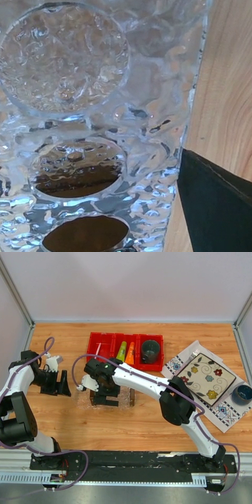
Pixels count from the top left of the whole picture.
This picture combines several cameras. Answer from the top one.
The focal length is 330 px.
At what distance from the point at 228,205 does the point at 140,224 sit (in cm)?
6.0

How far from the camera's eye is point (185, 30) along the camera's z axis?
0.085 meters

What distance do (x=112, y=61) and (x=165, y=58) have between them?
1.5 centimetres

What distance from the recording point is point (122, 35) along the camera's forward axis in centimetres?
8.0

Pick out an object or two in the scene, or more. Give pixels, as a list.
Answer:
- clear bumpy tray (67,85)

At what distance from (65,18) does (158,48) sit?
26mm

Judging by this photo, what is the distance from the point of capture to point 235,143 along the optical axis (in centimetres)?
24.4

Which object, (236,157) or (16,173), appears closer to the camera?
(16,173)

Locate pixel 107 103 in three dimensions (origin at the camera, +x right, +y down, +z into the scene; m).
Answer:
(-0.006, -0.006, 0.094)

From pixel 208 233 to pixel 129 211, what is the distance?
36 mm

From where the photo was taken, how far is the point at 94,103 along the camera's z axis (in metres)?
0.093

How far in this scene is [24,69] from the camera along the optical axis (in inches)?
3.08

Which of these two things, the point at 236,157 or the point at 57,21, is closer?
the point at 57,21

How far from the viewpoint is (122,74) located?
0.088 m

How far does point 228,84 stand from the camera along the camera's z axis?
203 millimetres

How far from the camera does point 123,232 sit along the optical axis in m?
0.152

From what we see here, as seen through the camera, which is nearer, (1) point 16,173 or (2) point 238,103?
(1) point 16,173

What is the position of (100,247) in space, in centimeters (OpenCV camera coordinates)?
(-1.3, 5.7, 15.7)
